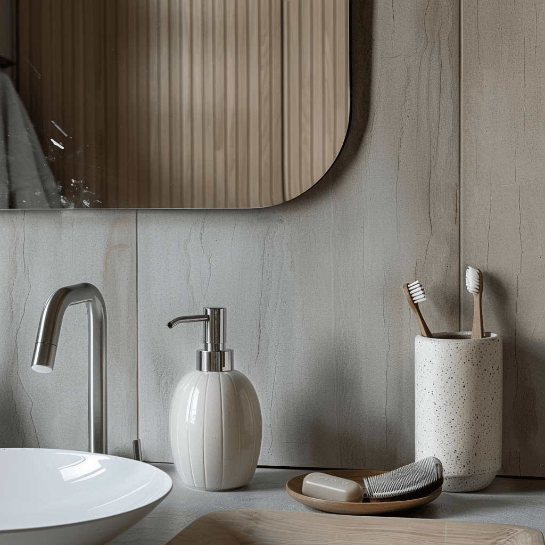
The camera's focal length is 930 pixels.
In the real world, how wide is the terrazzo cup located at column 460, row 406 (mm)?
81 millimetres
What's the distance from my viewpoint to the terrazzo cup located at column 460, row 406 (mm)?
866 millimetres
Please work out how wide the soap dispenser nozzle located at column 211, row 339 is. Give it in mm.
56 millimetres
Longest side of the soap dispenser pump located at column 214, row 414 — how long (mm)?
173 millimetres
